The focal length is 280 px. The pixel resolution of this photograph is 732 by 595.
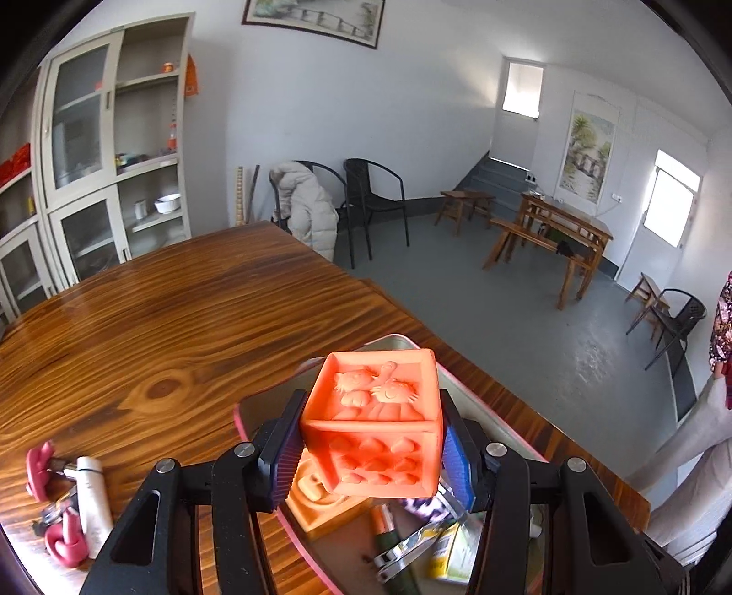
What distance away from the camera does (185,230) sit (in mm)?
1240

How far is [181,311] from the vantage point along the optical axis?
356 mm

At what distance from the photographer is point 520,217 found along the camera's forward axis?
2.284 meters

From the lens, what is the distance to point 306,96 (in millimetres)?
1527

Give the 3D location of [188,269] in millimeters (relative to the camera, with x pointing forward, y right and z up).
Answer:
(451, -348, 100)

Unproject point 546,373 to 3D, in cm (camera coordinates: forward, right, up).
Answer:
(140.7, 103.0, -30.2)

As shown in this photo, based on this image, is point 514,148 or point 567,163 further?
point 514,148

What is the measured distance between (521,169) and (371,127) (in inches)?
102.46

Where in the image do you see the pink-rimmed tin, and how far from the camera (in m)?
(407, 341), 0.277 m

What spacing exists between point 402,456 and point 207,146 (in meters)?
1.971

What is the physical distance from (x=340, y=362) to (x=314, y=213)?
1680 mm

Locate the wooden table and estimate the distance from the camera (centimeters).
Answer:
(160,320), 33.4 centimeters

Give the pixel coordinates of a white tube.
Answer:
[91,499]

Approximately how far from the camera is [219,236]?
577 mm

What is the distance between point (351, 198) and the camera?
212.7 centimetres

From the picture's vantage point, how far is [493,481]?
0.063 metres

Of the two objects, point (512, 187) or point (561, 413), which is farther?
point (512, 187)

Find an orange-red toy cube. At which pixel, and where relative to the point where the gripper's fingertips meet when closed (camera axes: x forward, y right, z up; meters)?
[375, 423], offset (-0.037, 0.002, 0.000)

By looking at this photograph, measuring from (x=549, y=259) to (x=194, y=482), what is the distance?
12.035 ft

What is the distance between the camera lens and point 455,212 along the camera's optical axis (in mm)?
3085

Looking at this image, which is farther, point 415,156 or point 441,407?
point 415,156
